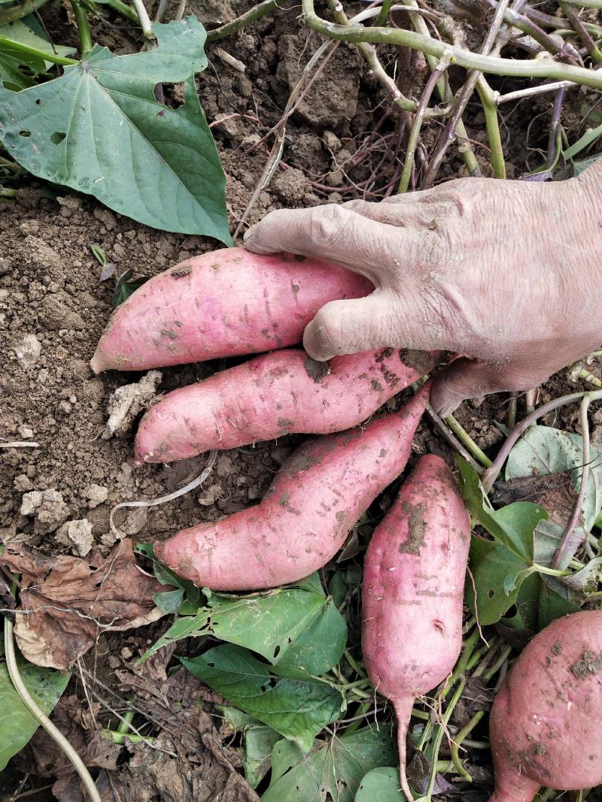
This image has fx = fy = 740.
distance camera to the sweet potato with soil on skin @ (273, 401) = 37.8 centimetres.
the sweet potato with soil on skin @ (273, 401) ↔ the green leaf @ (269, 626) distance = 11.5 centimetres.
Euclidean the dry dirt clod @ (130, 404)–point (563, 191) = 23.5 centimetres.
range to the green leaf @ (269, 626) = 37.9 centimetres.
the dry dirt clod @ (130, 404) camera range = 37.9 centimetres.
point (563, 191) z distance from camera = 34.6 centimetres.
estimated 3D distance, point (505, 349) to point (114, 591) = 23.0 centimetres.
